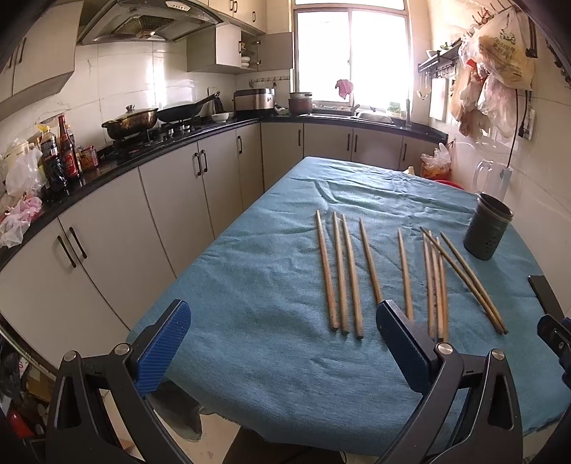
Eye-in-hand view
point x=124, y=265 observed depth = 722 millimetres
real distance point x=378, y=407 to point x=242, y=301 = 177 millimetres
point x=317, y=64 depth from viewpoint = 1635 millimetres
point x=242, y=301 camera depth = 233 millimetres
range point x=259, y=153 to point x=252, y=329 = 1686 millimetres
